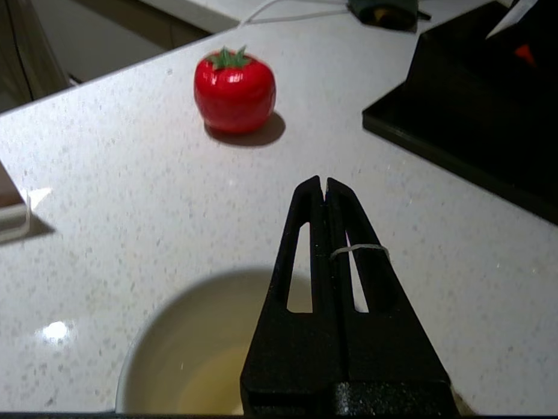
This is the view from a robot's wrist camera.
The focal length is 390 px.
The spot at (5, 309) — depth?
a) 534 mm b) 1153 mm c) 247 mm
c
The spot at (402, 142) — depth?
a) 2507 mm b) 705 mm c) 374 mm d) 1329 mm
c
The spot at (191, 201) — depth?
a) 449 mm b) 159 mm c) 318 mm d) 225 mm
c
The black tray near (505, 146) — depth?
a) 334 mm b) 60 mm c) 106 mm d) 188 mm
a
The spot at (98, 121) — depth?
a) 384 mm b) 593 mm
a
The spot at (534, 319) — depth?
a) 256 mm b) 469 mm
a
